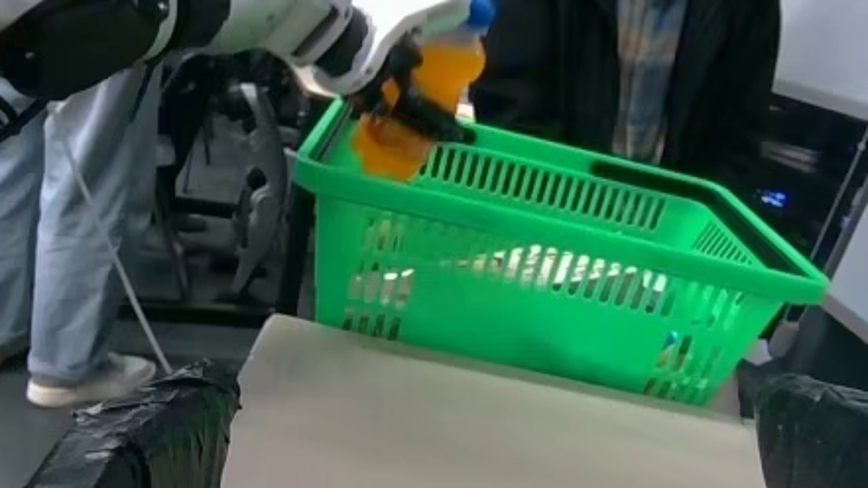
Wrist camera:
Tell me how wide the green basket is.
(A) 0.078 m (B) 0.357 m (C) 0.037 m (D) 0.167 m
Answer: B
Tell me how far into the scene the bottle sits, measured from the camera.
(A) 2.671 m (B) 1.222 m (C) 0.559 m (D) 5.838 m
Answer: C
Estimate how far from the lens the green basket is.
(A) 1.767 m (B) 0.578 m (C) 1.011 m
Answer: B
